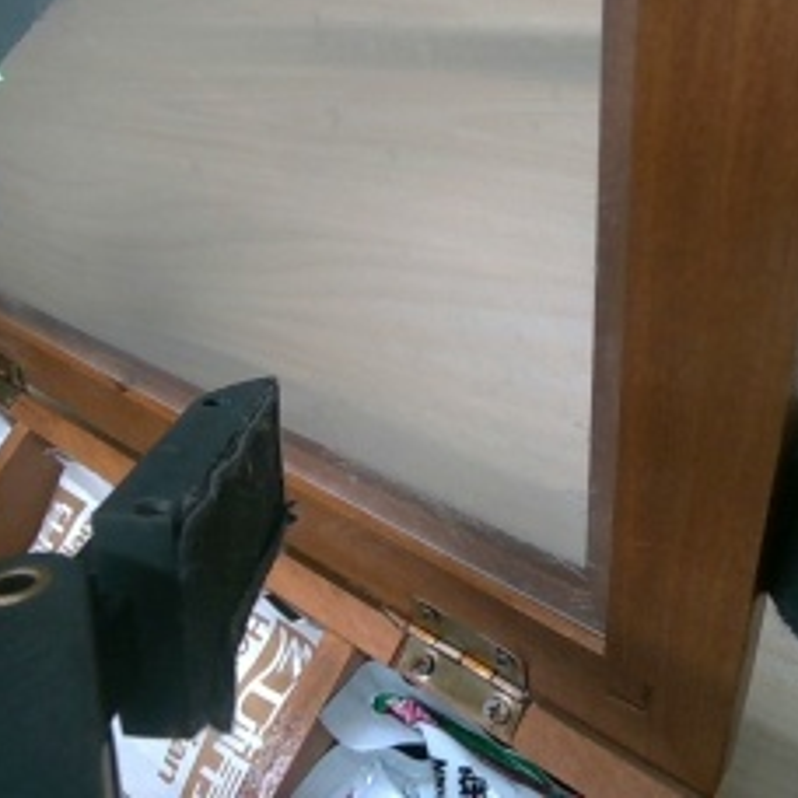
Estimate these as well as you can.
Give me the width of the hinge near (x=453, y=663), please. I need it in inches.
Maybe 0.5 inches.

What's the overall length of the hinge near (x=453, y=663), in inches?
around 0.9 inches

